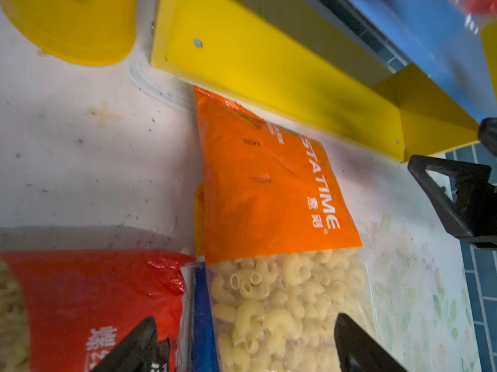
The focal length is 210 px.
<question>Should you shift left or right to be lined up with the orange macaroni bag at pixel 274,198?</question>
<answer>Right</answer>
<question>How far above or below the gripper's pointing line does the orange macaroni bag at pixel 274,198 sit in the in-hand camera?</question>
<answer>1.5 cm up</answer>
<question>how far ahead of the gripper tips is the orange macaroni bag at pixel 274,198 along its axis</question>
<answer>Approx. 9.2 cm</answer>
